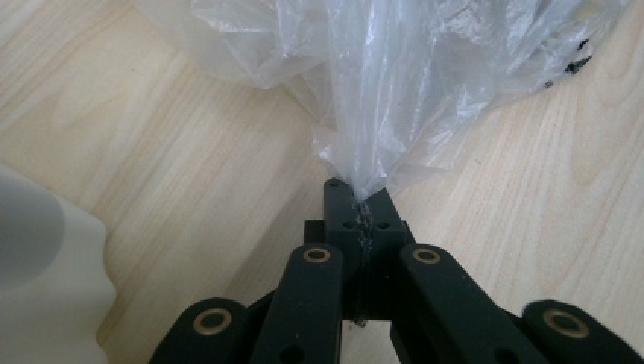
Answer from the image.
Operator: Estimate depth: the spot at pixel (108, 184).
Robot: Depth: 11.8 centimetres.
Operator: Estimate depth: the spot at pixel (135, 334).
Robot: Depth: 10.6 centimetres.
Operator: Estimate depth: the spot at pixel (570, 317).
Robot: Depth: 5.6 centimetres.
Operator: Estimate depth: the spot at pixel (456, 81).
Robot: Depth: 11.0 centimetres.
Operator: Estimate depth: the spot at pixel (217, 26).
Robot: Depth: 10.8 centimetres.
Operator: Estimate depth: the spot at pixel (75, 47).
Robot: Depth: 13.1 centimetres.
